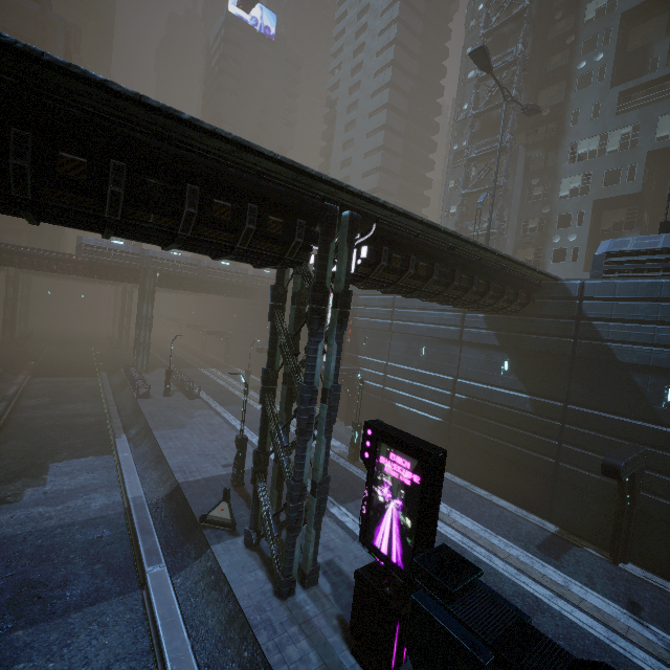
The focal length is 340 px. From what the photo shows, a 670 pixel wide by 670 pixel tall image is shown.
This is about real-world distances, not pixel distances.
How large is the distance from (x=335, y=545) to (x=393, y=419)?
42.6 feet

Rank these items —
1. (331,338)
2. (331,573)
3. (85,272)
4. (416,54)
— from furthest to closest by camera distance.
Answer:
(416,54), (85,272), (331,573), (331,338)

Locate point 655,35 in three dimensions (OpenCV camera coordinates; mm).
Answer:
(25502, -23838, 26625)

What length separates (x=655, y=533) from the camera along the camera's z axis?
44.7 feet

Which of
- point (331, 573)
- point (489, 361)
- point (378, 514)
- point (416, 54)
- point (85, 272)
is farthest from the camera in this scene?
point (416, 54)

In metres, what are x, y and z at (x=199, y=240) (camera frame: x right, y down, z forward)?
(-3.24, -2.26, 8.00)

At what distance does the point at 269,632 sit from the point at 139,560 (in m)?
6.22

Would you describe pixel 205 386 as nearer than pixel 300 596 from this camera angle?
No

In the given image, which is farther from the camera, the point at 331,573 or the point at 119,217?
the point at 331,573

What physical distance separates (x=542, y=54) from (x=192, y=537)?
46667mm

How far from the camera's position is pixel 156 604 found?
10.0m

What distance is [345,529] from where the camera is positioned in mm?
14156

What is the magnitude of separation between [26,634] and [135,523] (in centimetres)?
419

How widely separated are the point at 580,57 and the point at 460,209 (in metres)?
15.1

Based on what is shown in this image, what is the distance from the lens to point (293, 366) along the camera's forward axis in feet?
34.6

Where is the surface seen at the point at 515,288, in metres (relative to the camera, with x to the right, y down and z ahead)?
(8.93, -2.30, 16.56)

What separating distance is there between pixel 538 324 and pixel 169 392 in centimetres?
2920

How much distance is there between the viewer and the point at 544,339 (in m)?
17.1

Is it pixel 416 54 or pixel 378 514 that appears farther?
pixel 416 54

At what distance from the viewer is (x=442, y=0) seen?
5250 cm

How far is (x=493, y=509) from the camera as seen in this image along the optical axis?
1722cm

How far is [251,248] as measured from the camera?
8.63 m

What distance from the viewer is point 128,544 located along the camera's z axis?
1330cm
